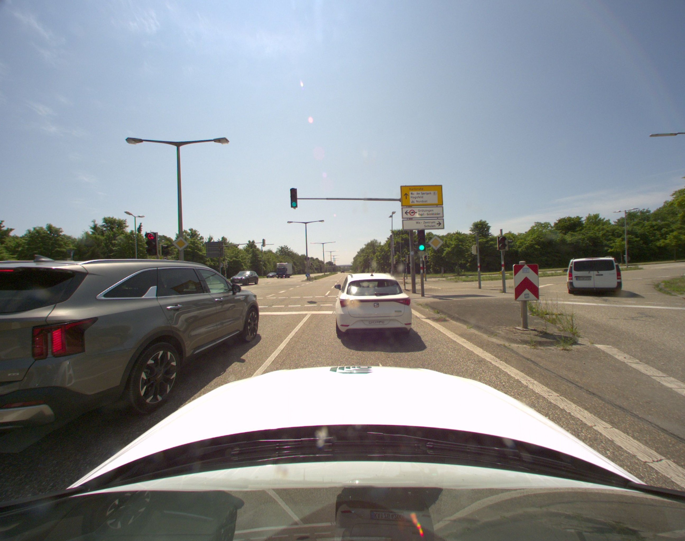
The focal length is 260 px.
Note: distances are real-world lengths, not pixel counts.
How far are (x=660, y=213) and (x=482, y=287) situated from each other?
84.8 metres

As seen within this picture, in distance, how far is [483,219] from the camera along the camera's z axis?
5418 cm

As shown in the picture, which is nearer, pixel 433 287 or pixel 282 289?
pixel 433 287

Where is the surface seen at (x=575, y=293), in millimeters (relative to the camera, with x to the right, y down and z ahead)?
(11601, 1230, 13026)

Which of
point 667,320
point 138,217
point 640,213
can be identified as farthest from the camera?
point 640,213

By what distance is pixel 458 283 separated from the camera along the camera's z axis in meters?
23.0

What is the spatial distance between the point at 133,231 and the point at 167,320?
56.7 metres

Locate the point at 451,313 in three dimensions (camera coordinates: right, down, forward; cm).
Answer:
(323, 135, 793)

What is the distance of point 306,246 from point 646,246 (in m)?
71.5

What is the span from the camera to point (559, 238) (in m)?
53.1

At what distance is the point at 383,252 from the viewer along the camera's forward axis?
62711 millimetres

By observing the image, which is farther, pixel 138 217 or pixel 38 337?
pixel 138 217

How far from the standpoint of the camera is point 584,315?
7.56 m

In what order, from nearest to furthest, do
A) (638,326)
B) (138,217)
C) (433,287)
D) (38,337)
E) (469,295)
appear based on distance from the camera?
(38,337)
(638,326)
(469,295)
(433,287)
(138,217)

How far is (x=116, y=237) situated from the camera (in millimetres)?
48057

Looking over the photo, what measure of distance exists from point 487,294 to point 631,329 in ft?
25.4

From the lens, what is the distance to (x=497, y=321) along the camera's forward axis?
633cm

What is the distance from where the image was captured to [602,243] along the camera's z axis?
53750mm

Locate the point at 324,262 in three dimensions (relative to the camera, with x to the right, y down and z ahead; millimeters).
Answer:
(-6180, -1789, 69011)

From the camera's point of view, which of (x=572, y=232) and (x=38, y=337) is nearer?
(x=38, y=337)

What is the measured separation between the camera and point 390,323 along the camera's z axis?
498 cm

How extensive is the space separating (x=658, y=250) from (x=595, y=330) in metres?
76.7

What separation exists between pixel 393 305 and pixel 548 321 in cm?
433
